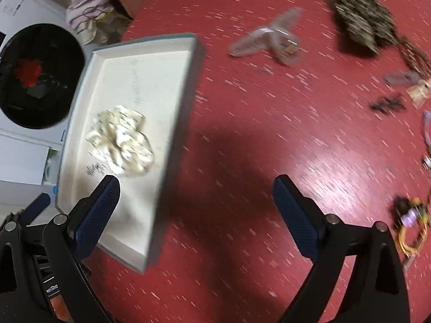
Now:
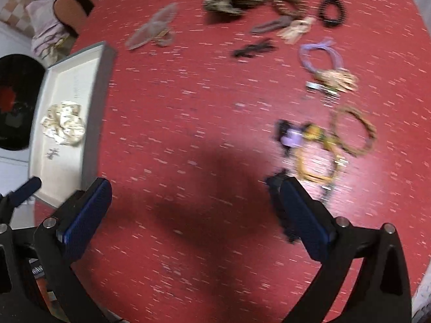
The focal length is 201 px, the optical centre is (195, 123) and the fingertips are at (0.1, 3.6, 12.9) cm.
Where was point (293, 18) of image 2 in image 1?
[420, 76]
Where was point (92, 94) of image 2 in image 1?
[178, 110]
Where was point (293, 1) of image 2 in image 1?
[422, 56]
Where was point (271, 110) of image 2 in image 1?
[394, 181]
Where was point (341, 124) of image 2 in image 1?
out of view
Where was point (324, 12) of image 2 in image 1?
out of view
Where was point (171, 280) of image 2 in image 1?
out of view
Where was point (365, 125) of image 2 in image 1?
out of view
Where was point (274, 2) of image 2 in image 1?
[406, 50]
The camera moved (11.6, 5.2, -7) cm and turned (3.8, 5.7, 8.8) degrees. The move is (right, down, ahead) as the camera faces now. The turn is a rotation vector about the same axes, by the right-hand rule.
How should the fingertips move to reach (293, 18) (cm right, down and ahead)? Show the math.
Same point in image 1: (420, 76)
Lens distortion: too large to triangulate
Depth by eye: about 21.3 cm
Right of the camera: about 12.9 cm
Down from the camera: about -13.8 cm
From the fingertips = (right, down, depth) - fingertips = (12.9, -13.8, 21.3) - (0.1, 3.6, 12.9) = (12.8, -17.4, 8.4) cm
If I closed now, would that point be between the fingertips? no
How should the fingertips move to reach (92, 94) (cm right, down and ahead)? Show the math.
Same point in image 1: (178, 110)
Lens distortion: too large to triangulate
Depth by eye: about 27.2 cm
Right of the camera: about -15.6 cm
Down from the camera: about -4.4 cm
From the fingertips = (right, down, depth) - fingertips = (-15.6, -4.4, 27.2) - (0.1, 3.6, 12.9) = (-15.7, -8.0, 14.3) cm
If I closed now, would that point be between the fingertips? no
